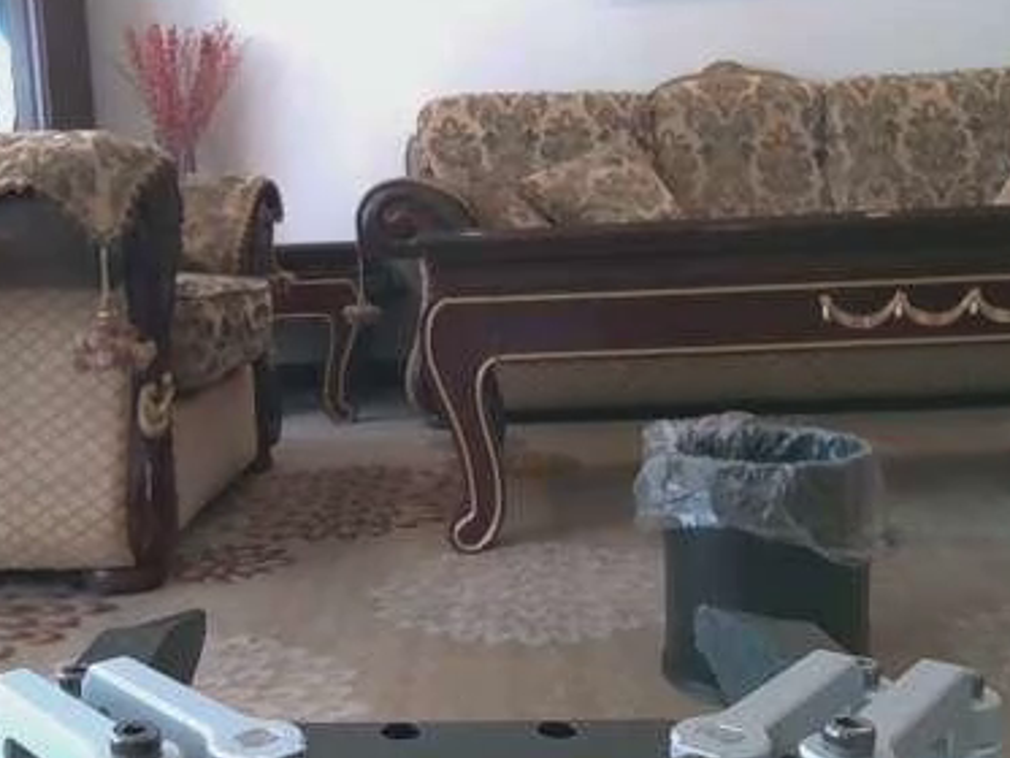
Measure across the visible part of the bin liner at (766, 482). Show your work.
Actual size: about 22.9 cm
Endpoints: (645, 458), (881, 506)
Apparent size = sqrt((881 - 645)^2 + (506 - 458)^2) = 241 px
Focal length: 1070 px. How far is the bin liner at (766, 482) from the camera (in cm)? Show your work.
Depth = focal length * actual size / apparent size = 1070 * 22.9 / 241 = 101.7 cm
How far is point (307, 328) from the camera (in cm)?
356.2
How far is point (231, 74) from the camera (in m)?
3.649
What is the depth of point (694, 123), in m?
3.291
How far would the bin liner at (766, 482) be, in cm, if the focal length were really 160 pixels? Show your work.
Depth = focal length * actual size / apparent size = 160 * 22.9 / 241 = 15.2 cm
